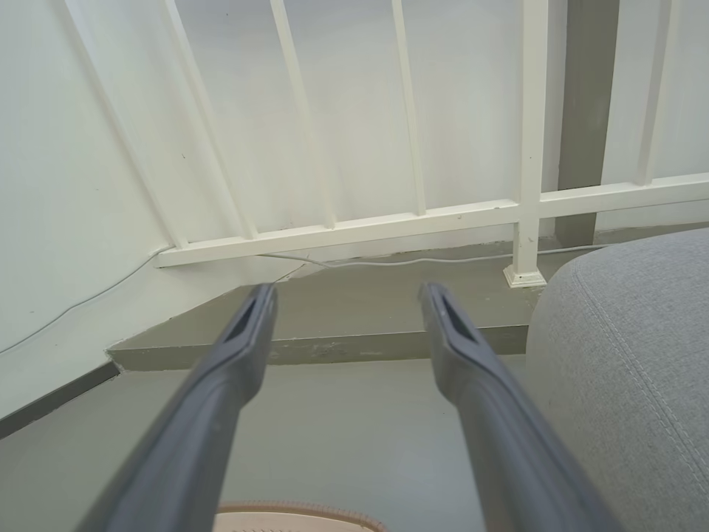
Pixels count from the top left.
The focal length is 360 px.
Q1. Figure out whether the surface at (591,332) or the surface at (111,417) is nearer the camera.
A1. the surface at (591,332)

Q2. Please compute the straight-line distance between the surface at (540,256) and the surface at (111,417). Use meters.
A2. around 1.06 m

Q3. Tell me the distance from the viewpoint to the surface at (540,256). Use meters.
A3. around 0.87 m

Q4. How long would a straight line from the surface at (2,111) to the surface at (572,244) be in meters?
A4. around 1.26 m

